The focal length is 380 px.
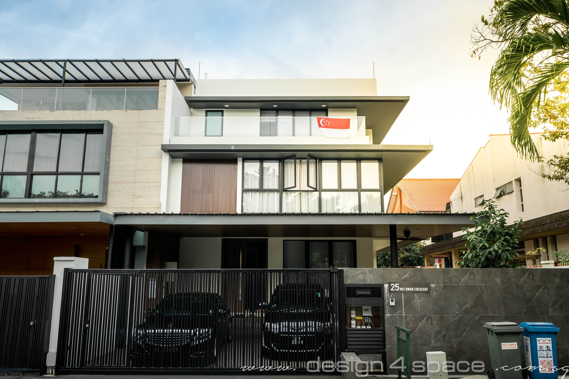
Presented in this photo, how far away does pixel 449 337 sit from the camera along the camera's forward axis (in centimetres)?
723

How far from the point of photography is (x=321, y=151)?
566 inches

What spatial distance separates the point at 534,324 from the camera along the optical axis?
22.0 ft

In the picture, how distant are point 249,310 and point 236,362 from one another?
97cm

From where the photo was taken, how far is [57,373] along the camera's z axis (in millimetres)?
7213

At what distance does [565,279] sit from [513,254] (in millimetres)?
967

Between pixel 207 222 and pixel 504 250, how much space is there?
25.7ft

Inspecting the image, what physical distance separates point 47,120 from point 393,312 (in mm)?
13390

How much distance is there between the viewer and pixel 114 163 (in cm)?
1391

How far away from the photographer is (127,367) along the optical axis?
7.19 m

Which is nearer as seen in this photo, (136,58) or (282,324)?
(282,324)

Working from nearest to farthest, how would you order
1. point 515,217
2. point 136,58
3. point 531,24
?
point 531,24 < point 136,58 < point 515,217

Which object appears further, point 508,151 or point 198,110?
point 508,151

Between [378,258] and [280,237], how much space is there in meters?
18.7

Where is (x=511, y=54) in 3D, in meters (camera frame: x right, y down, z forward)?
(3.64, -2.16, 6.13)

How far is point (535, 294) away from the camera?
7314 mm

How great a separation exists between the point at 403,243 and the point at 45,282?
17003 mm

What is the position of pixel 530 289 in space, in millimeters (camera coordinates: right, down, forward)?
(4728, 1928, 7331)

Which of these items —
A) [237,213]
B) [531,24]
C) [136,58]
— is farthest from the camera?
[136,58]

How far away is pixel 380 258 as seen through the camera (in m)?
32.5

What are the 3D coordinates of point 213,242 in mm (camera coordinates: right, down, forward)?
(-2986, 2234, 16159)

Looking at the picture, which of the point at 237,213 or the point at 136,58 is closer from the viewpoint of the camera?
the point at 237,213

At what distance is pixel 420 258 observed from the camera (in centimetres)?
3200
